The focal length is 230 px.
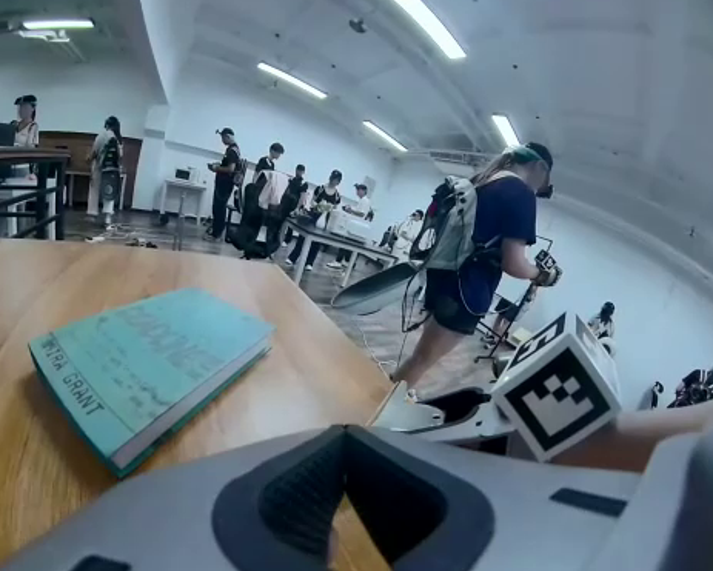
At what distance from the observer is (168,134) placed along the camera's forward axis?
10.963 ft

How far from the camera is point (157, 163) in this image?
3440 millimetres

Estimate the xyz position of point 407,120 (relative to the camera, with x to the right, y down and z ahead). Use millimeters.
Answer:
(1111, -3504, 4426)

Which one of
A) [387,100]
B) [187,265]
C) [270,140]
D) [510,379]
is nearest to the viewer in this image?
[510,379]

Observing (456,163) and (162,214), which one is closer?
(162,214)

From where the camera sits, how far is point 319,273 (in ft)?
12.316

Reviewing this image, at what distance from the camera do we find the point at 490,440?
13.6cm

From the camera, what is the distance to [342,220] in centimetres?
246.4

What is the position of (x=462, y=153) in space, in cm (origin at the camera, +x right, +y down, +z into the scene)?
(201.4, -251.6, 397.2)

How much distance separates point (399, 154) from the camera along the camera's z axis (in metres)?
5.989

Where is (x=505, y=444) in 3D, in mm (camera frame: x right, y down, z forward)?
(107, 107, 126)

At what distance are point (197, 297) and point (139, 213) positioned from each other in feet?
18.037

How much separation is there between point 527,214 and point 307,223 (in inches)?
83.24

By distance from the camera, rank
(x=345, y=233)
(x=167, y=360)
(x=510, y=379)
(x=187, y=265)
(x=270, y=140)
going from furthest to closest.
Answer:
1. (x=270, y=140)
2. (x=345, y=233)
3. (x=187, y=265)
4. (x=167, y=360)
5. (x=510, y=379)

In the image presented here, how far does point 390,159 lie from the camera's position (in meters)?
6.150

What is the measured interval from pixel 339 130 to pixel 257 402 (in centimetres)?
628.8

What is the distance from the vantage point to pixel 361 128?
523.0cm

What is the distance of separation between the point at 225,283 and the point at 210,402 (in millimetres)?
327

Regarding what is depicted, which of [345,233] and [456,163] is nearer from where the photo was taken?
[345,233]

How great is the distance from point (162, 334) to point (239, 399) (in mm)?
114

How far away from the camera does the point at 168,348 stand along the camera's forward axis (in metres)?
0.190

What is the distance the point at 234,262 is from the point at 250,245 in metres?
1.698
